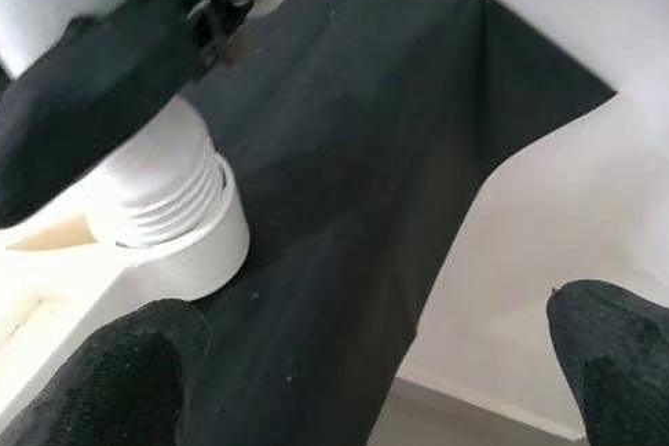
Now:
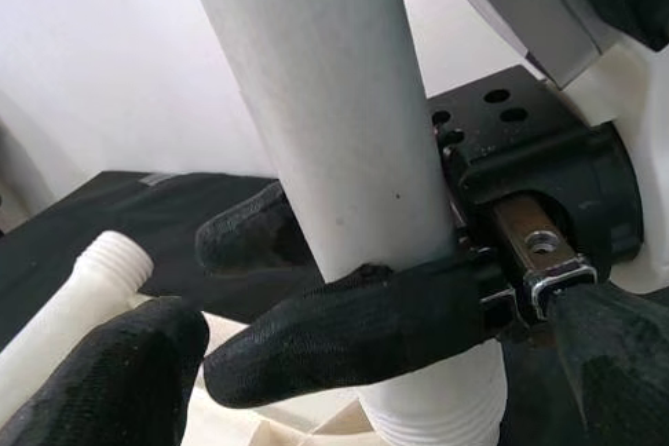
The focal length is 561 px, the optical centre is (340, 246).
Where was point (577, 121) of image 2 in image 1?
out of view
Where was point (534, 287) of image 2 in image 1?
on the gripper
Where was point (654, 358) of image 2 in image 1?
on the gripper
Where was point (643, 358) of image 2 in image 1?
on the gripper
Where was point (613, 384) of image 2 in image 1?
on the gripper
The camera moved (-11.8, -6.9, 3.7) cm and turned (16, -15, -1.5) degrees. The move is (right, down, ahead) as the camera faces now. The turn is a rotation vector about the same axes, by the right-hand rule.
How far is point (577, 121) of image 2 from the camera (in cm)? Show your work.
Match in image 1: out of view, so can't triangulate
Depth ≈ 12.5 cm
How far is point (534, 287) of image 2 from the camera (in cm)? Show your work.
Match in image 1: it moves with the camera, so can't triangulate
Depth ≈ 10.6 cm
